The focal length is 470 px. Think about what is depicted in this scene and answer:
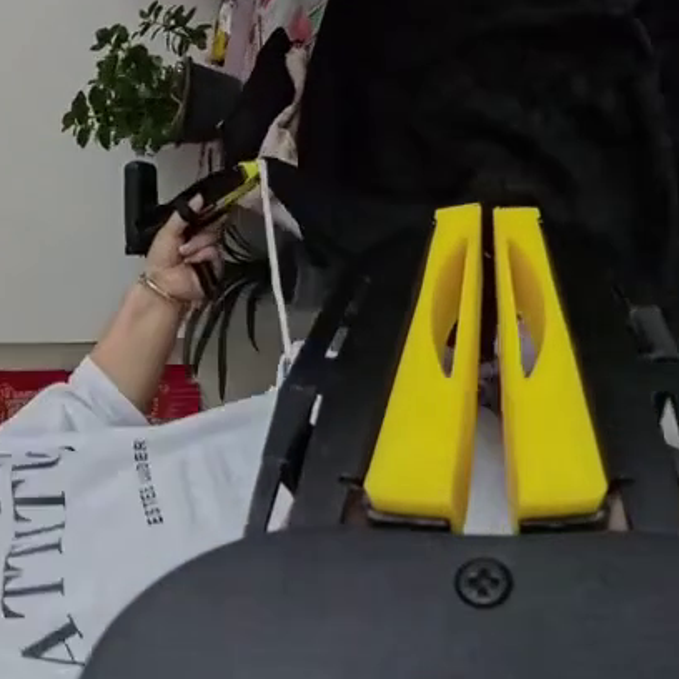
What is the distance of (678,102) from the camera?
0.636 ft

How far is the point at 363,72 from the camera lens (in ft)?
1.71

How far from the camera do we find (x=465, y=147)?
376 millimetres

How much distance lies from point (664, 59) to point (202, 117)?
1.08 metres

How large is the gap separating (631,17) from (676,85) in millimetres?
63

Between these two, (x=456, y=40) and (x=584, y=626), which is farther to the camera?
(x=456, y=40)

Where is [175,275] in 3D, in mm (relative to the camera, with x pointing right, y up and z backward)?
(-181, 62, -505)

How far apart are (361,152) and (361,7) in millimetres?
208

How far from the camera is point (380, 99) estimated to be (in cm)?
49.2

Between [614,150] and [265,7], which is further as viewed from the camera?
[265,7]

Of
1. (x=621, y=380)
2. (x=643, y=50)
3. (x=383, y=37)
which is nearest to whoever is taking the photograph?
(x=621, y=380)

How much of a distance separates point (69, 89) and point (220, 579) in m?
1.76

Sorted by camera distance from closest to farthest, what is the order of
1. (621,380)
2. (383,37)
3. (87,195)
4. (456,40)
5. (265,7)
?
(621,380)
(456,40)
(383,37)
(265,7)
(87,195)

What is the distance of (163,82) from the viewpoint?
1042mm

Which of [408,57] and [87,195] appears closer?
[408,57]

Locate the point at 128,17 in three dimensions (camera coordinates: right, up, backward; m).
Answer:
(-0.787, 1.004, -1.286)

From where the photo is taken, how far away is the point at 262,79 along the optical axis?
785 millimetres

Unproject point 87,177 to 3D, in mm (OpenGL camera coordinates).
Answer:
(-890, 490, -1458)

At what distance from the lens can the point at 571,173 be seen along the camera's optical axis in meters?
0.28

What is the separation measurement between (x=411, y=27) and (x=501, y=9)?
0.14 meters

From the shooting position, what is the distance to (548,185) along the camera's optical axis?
0.30 meters

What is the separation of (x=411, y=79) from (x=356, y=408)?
1.510 feet

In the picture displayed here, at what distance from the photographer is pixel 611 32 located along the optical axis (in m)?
0.22
